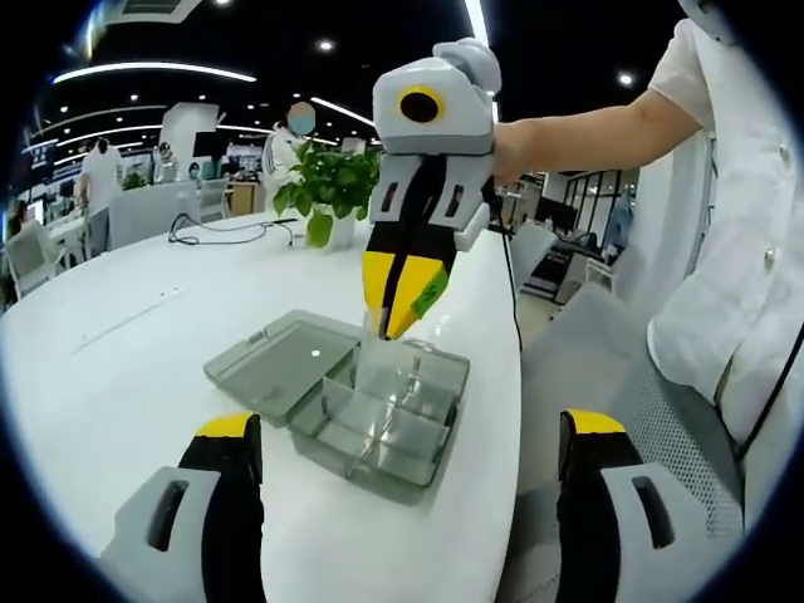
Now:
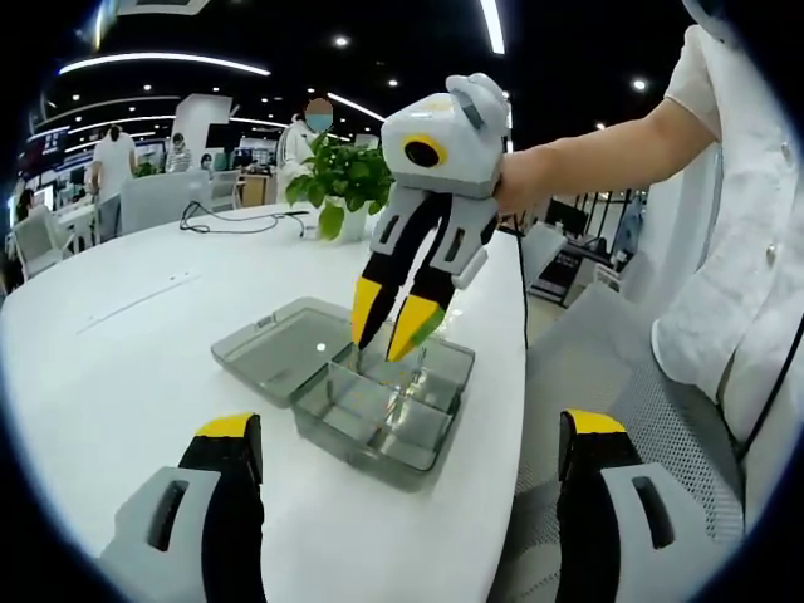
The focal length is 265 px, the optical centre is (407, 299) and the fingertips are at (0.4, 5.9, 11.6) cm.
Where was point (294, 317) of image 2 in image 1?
[286, 331]
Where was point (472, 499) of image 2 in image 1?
[473, 509]
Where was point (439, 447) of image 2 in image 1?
[437, 459]
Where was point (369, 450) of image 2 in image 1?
[367, 465]
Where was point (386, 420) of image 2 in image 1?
[382, 434]
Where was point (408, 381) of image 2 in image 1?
[404, 392]
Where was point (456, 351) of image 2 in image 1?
[450, 359]
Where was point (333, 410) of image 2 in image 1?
[329, 426]
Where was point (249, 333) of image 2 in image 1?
[241, 350]
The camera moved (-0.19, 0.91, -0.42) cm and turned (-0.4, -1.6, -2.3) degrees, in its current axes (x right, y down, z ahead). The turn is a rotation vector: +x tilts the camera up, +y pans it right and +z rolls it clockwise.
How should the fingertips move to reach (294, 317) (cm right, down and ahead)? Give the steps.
In image 1: (286, 331)
Lens distortion: small
Without the rotation = (286, 331) rotated by (0.4, 1.6, 2.3) degrees = (294, 324)
Disparity in y = 324 - 317 = 7 px, too small to triangulate
Depth ≈ 31.1 cm
Right of the camera ≈ -14.2 cm
Down from the camera ≈ 2.2 cm
Offset = (right, down, depth) - fingertips = (-14.2, 2.2, 31.1) - (0.4, 5.9, 11.6) = (-14.6, -3.7, 19.5) cm
Would closing now pinch that exact spot? no
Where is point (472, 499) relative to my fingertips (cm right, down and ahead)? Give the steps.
In image 1: (473, 509)
Lens distortion: too large to triangulate
Depth ≈ 16.4 cm
Right of the camera ≈ 5.3 cm
Down from the camera ≈ 16.1 cm
Offset = (right, down, depth) - fingertips = (5.3, 16.1, 16.4) - (0.4, 5.9, 11.6) = (4.9, 10.2, 4.8) cm
Would closing now pinch that exact spot? no
